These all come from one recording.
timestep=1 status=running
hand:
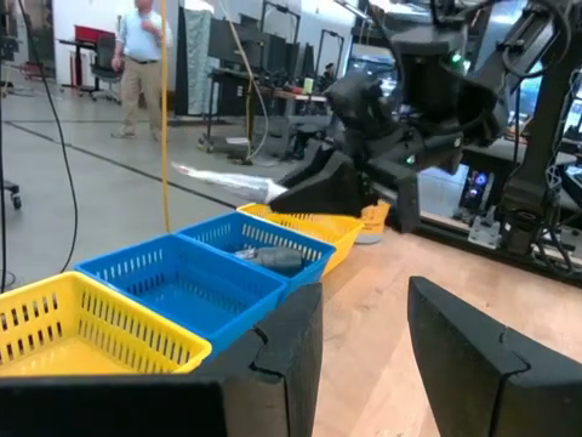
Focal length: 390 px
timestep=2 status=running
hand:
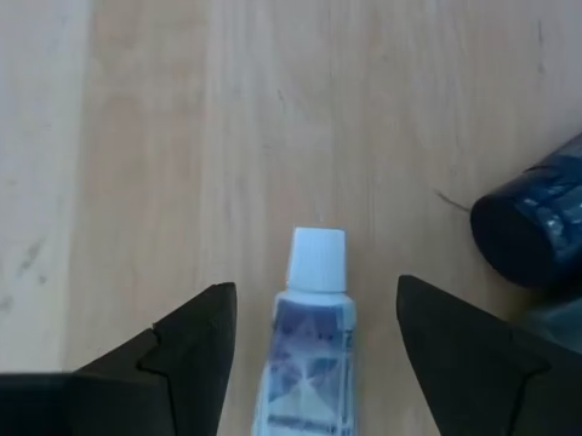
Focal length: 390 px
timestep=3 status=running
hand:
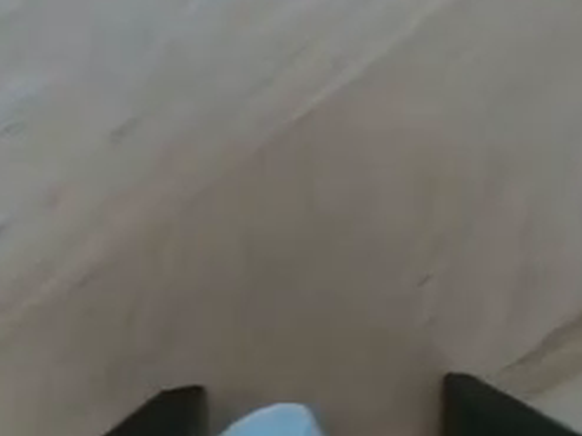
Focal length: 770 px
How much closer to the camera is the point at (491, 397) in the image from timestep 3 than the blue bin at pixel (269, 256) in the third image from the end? 37 centimetres
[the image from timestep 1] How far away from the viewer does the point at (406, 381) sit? About 35 centimetres
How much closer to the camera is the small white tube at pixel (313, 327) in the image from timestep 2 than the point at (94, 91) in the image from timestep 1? 597 centimetres
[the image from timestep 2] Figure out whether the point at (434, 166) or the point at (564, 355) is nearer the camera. The point at (564, 355)
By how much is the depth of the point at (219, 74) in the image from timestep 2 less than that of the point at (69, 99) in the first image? 585 centimetres
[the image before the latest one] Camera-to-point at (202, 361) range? About 7 centimetres
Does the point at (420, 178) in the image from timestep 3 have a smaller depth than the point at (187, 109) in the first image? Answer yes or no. Yes
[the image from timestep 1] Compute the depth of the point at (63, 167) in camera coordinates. About 349 centimetres
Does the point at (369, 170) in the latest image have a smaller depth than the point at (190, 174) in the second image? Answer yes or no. Yes
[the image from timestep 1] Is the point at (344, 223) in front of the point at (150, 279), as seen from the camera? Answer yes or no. No
